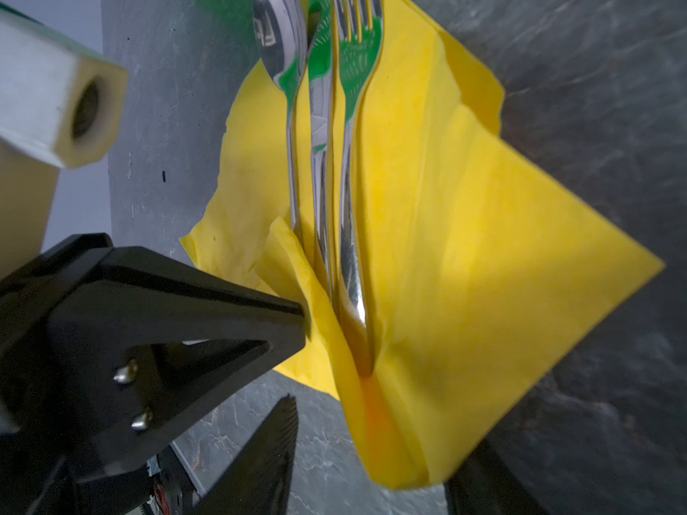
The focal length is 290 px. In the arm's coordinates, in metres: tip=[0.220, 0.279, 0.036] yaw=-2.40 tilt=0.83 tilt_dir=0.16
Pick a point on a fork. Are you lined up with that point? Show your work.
Fork: at (360, 20)
Where the gripper would land if lowered vertically: (382, 400)
Gap right in the picture ~ -0.017 m
Gap up in the picture ~ 0.132 m
Picture right, in the arm's axes = (cos(yaw), sin(yaw)) = (cos(-2.40), sin(-2.40)) = (-0.737, -0.675)
Picture up, in the arm's axes = (-sin(yaw), cos(yaw)) = (0.675, -0.737)
Move = gap right * picture right + gap up * picture up = -0.017 * (-0.737, -0.675) + 0.132 * (0.675, -0.737) = (0.102, -0.086) m
Goal = tip + move = (0.220, 0.279) + (0.102, -0.086) = (0.322, 0.193) m
Length of the move = sqrt(0.102**2 + (-0.086)**2) = 0.133 m
Lined up (within 0.02 m)? 0.133 >= 0.02, so no
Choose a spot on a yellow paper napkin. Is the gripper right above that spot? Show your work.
Yellow paper napkin: at (503, 274)
Where the gripper would land if lowered vertically: (382, 400)
Gap right in the picture ~ 0.038 m
Gap up in the picture ~ 0.044 m
Picture right, in the arm's axes = (cos(yaw), sin(yaw)) = (cos(-2.40), sin(-2.40)) = (-0.737, -0.675)
Picture up, in the arm's axes = (-sin(yaw), cos(yaw)) = (0.675, -0.737)
Move = gap right * picture right + gap up * picture up = 0.038 * (-0.737, -0.675) + 0.044 * (0.675, -0.737) = (0.002, -0.058) m
Goal = tip + move = (0.220, 0.279) + (0.002, -0.058) = (0.222, 0.221) m
Length of the move = sqrt(0.002**2 + (-0.058)**2) = 0.058 m
Lined up (within 0.02 m)? 0.058 >= 0.02, so no
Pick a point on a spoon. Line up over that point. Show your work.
Spoon: at (280, 29)
Where the gripper would land if lowered vertically: (382, 400)
Gap right in the picture ~ -0.055 m
Gap up in the picture ~ 0.140 m
Picture right, in the arm's axes = (cos(yaw), sin(yaw)) = (cos(-2.40), sin(-2.40)) = (-0.737, -0.675)
Picture up, in the arm's axes = (-sin(yaw), cos(yaw)) = (0.675, -0.737)
Move = gap right * picture right + gap up * picture up = -0.055 * (-0.737, -0.675) + 0.140 * (0.675, -0.737) = (0.135, -0.066) m
Goal = tip + move = (0.220, 0.279) + (0.135, -0.066) = (0.355, 0.213) m
Length of the move = sqrt(0.135**2 + (-0.066)**2) = 0.150 m
Lined up already (within 0.02 m)? 0.150 >= 0.02, so no
